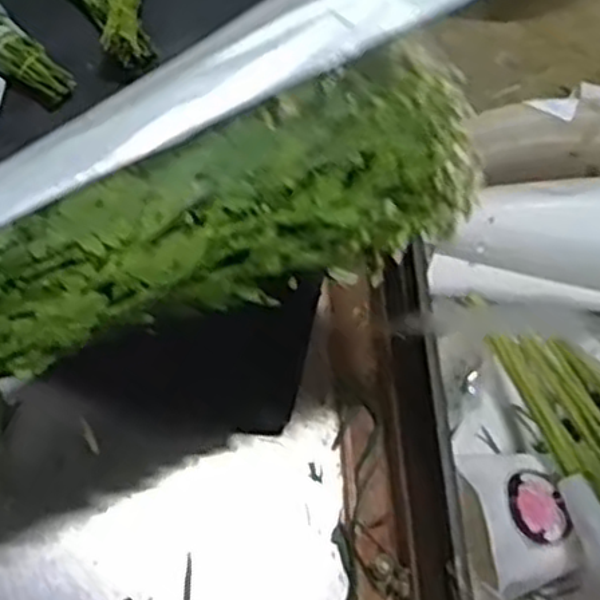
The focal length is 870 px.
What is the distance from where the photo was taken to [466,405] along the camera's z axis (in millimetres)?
1201

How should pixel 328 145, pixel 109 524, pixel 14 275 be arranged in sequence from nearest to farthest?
pixel 14 275, pixel 328 145, pixel 109 524

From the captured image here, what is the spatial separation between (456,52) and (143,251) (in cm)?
159.9

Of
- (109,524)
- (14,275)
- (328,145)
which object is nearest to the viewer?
(14,275)

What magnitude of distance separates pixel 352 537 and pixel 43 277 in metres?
0.383

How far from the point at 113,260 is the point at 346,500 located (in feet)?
1.203

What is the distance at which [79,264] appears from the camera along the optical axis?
0.439 metres

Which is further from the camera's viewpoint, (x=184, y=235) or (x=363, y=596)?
(x=363, y=596)

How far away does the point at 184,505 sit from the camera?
71.3 centimetres

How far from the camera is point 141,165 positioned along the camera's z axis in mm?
441

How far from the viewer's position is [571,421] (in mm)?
1203

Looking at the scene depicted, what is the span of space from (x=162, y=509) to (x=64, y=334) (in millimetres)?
303

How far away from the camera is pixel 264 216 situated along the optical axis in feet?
1.514

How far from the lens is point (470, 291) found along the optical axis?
120.8 centimetres

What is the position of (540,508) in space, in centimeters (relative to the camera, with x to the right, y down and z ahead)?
(27.1, 23.3, 107.5)

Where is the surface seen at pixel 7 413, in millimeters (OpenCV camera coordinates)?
(-239, 92, 708)

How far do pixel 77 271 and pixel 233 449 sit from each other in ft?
1.098

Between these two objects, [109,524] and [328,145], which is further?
[109,524]

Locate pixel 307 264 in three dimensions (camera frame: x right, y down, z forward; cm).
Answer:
(0.3, -2.1, 49.3)

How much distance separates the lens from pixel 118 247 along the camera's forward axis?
0.438m

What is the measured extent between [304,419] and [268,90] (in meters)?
0.373

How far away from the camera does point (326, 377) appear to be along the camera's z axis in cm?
77.0
